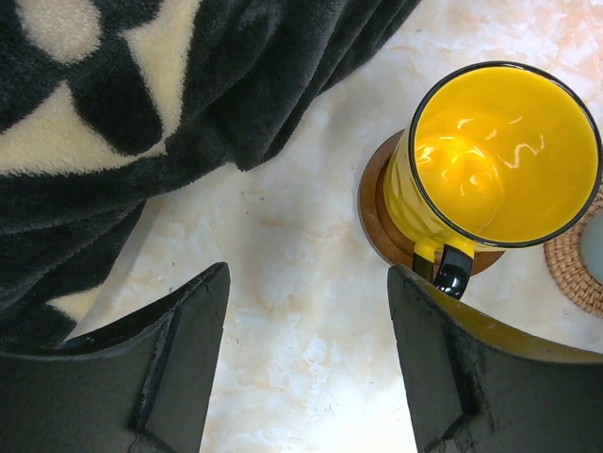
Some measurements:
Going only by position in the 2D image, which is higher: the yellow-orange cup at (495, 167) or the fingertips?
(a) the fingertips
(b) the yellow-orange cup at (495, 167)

b

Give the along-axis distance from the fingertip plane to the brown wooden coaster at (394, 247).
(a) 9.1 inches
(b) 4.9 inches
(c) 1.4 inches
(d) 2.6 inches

d

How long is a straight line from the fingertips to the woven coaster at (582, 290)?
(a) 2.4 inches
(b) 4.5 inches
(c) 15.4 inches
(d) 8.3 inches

d

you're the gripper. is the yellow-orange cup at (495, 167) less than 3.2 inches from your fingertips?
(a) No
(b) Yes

a

